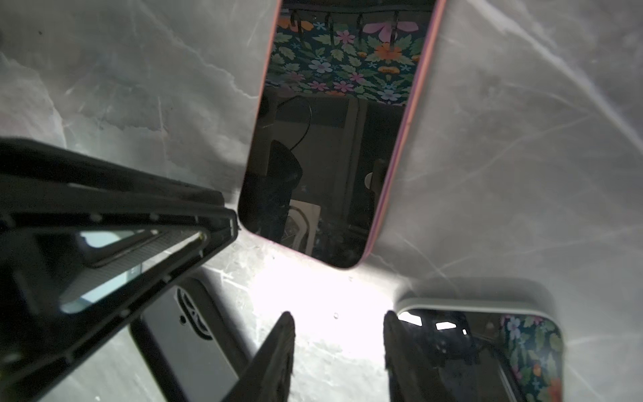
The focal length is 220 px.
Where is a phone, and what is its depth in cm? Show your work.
Position in the image: (349, 57)
Edges: (260, 98), (406, 137)
Apparent size = sqrt((406 - 260)**2 + (137 - 98)**2) = 151 px
Actual size ~ 8.3 cm
Distance from the camera = focal length * actual size / apparent size = 220 * 8.3 / 151 = 12.1 cm
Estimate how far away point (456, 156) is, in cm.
10.7
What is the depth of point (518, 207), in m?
0.103
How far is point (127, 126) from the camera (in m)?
0.154
